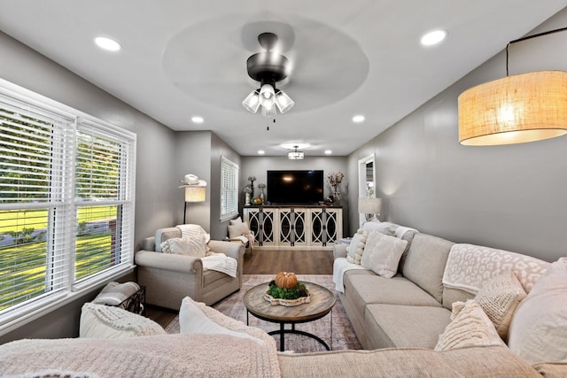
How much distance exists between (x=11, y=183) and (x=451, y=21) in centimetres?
310

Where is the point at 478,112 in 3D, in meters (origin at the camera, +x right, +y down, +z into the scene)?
(0.92, -0.36, 1.17)

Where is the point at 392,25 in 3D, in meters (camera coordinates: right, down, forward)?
(0.69, -1.04, 1.58)

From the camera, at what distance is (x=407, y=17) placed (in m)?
1.51

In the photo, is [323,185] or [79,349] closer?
[79,349]

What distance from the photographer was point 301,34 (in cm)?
161

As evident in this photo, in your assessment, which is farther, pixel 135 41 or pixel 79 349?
pixel 135 41

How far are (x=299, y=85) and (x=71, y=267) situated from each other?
254 centimetres

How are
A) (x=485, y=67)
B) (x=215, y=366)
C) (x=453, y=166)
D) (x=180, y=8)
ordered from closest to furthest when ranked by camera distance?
(x=215, y=366) → (x=180, y=8) → (x=485, y=67) → (x=453, y=166)

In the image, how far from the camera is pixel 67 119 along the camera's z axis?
215 cm

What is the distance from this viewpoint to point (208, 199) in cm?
404

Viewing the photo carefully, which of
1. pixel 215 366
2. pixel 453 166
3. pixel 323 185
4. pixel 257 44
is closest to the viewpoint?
pixel 215 366

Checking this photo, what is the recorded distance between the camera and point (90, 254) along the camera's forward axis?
242 centimetres

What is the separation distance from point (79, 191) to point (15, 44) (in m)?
1.17

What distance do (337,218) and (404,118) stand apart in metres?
3.20

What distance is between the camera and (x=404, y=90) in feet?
8.47

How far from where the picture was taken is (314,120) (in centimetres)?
365

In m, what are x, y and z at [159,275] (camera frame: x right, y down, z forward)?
(-1.43, 1.00, 2.88)

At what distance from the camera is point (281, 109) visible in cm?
206

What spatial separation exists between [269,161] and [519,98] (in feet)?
19.5

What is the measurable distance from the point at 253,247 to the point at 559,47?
571 centimetres

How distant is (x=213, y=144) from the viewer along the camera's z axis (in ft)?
13.9

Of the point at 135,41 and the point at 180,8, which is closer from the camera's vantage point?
the point at 180,8
